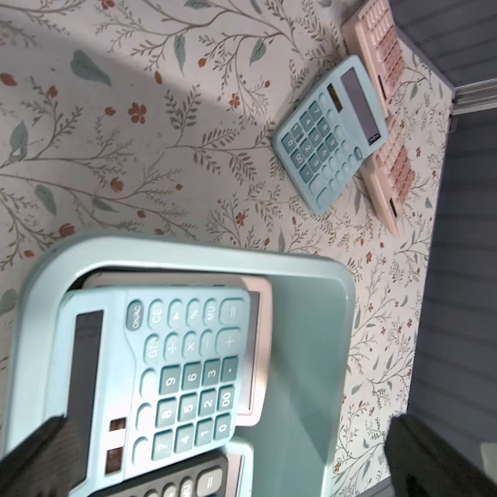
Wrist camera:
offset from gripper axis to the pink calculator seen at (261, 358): 2.8 cm to the right; 11.2 cm down
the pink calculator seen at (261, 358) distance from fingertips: 18.1 cm
